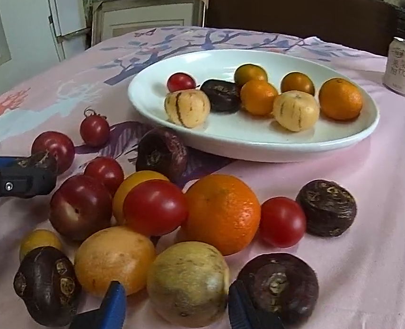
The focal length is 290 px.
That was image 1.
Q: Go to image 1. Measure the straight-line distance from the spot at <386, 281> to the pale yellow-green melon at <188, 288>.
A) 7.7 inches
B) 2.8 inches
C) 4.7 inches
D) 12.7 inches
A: C
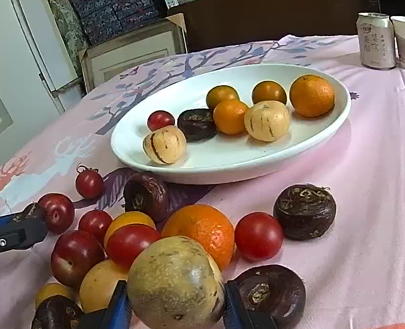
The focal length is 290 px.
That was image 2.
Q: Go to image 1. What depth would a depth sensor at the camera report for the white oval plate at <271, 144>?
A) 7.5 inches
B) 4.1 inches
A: A
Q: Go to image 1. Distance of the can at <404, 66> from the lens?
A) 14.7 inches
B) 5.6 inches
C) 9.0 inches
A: A
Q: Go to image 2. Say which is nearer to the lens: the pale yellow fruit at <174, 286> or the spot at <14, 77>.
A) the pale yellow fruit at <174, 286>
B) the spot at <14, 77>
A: A
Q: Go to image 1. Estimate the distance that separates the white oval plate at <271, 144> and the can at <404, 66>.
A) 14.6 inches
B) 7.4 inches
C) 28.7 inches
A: A
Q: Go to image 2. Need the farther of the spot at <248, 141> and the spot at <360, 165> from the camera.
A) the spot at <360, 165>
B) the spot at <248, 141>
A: B
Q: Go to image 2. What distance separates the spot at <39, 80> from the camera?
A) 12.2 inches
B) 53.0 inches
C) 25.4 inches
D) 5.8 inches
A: B
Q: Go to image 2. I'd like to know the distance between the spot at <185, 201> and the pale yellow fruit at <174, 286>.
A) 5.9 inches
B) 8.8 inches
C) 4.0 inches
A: A
